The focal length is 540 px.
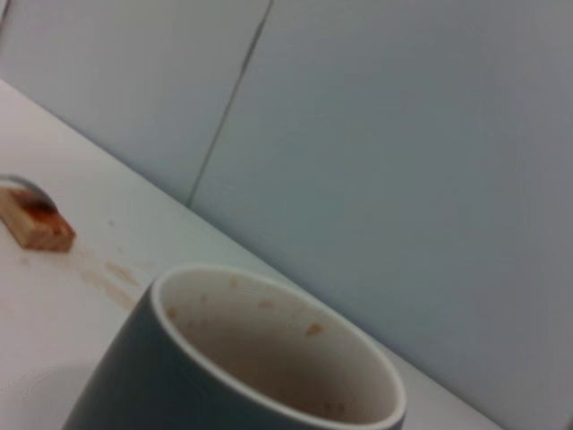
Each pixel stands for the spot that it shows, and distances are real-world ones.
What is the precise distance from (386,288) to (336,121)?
16.0 cm

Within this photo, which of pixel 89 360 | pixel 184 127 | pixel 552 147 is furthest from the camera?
pixel 184 127

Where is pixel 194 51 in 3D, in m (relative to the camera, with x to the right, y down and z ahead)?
(-0.105, -0.177, 0.586)

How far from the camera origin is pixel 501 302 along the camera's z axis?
43.3 centimetres

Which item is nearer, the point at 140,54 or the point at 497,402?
the point at 497,402

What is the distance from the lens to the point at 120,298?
32.7 cm

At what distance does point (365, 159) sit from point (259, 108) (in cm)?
12.7

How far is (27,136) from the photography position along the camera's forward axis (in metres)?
0.563

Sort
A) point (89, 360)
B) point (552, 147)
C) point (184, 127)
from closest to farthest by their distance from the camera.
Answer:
1. point (89, 360)
2. point (552, 147)
3. point (184, 127)

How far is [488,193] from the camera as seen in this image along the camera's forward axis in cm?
43.8

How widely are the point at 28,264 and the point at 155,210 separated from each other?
0.699 ft

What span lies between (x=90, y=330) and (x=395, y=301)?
273mm

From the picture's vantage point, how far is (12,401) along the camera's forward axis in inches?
8.30

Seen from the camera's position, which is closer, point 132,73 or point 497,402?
point 497,402

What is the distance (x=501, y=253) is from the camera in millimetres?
433

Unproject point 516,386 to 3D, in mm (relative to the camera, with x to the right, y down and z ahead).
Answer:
(174, 133, 427)

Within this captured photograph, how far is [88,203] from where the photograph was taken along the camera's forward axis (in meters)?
0.456

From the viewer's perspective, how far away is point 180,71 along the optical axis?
1.955 feet

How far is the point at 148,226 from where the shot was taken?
1.551ft

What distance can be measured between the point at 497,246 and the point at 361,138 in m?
0.149

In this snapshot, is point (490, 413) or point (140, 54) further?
point (140, 54)

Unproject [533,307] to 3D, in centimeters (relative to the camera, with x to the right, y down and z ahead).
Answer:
(18.6, 7.1, 42.3)

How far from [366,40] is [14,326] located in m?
0.369
